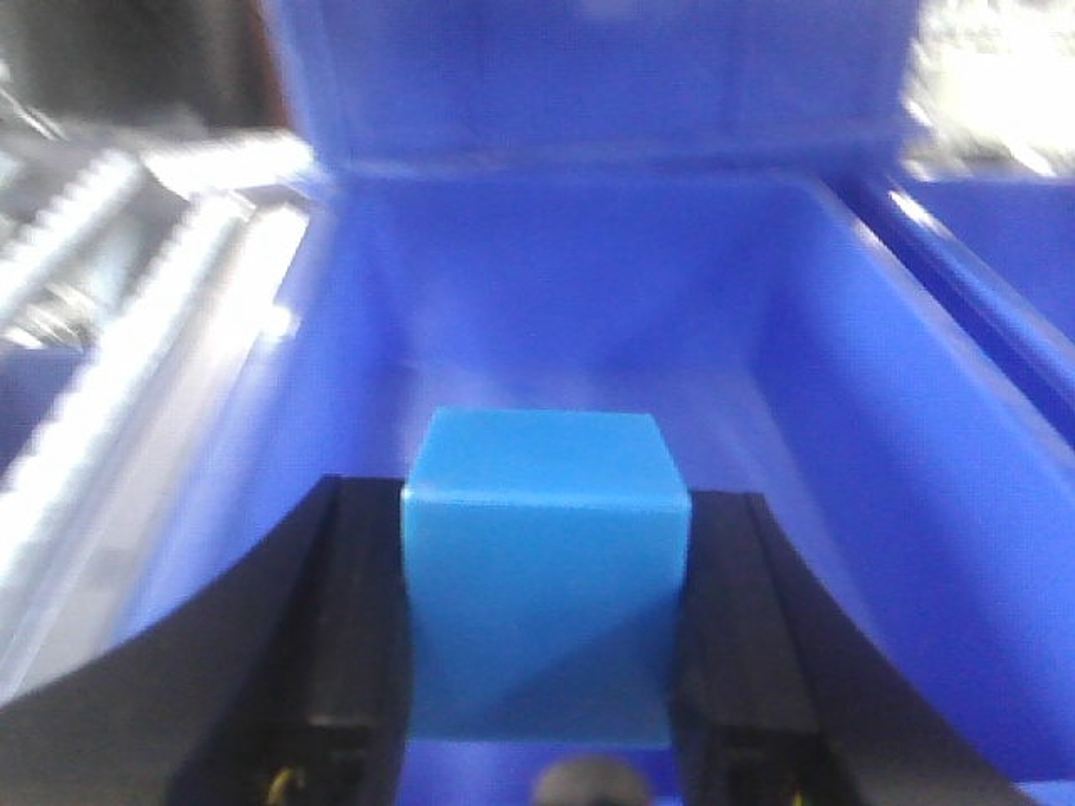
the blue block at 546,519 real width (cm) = 3.3
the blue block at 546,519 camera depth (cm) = 9.7
